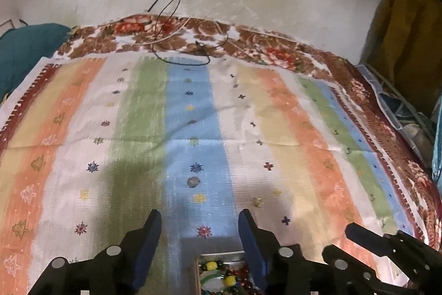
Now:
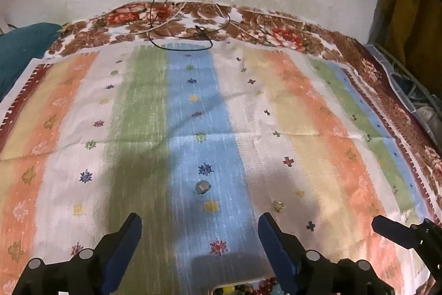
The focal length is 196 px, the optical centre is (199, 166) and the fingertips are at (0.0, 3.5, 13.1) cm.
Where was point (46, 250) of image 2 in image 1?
[50, 229]
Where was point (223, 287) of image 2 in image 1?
[207, 264]
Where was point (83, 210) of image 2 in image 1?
[89, 195]
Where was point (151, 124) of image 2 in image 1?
[151, 128]
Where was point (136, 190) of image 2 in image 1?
[136, 181]
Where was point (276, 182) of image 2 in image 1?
[256, 183]
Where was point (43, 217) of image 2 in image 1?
[50, 200]
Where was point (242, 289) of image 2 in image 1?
[223, 268]
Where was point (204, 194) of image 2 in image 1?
[194, 188]
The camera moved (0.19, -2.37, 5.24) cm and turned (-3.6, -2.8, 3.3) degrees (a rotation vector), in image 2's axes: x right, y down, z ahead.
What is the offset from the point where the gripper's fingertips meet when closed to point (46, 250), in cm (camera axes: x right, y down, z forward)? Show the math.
Match in image 1: (50, 229)
Lens distortion: too large to triangulate
Estimated depth ≈ 19.2 cm
Right of the camera ≈ -21.4 cm
Down from the camera ≈ 11.8 cm
Offset = (right, down, depth) - fingertips = (-21.4, 11.8, 19.2) - (0.0, 3.5, 13.1) = (-21.4, 8.3, 6.1) cm
Would closing now pinch that exact spot? no
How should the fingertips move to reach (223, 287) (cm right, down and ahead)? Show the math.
Match in image 1: (207, 264)
Lens distortion: too large to triangulate
Estimated depth ≈ 18.8 cm
Right of the camera ≈ 2.7 cm
Down from the camera ≈ 13.5 cm
Offset = (right, down, depth) - fingertips = (2.7, 13.5, 18.8) - (0.0, 3.5, 13.1) = (2.7, 10.0, 5.7) cm
Would closing now pinch that exact spot? no
